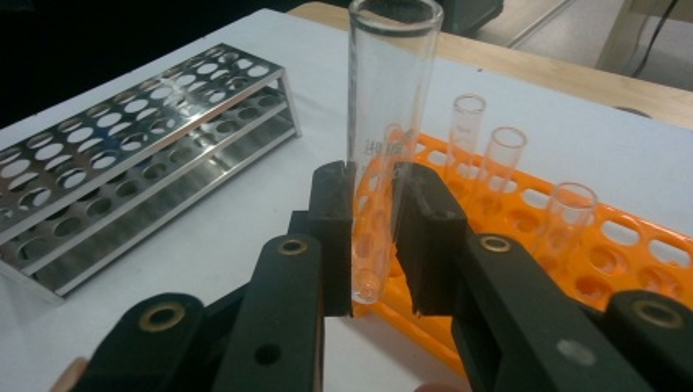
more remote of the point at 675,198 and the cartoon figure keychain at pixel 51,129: Not found
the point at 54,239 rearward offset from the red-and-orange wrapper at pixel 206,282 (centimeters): Not in this picture
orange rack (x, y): 620,270
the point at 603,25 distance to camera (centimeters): 183
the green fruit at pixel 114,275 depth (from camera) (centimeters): Not found
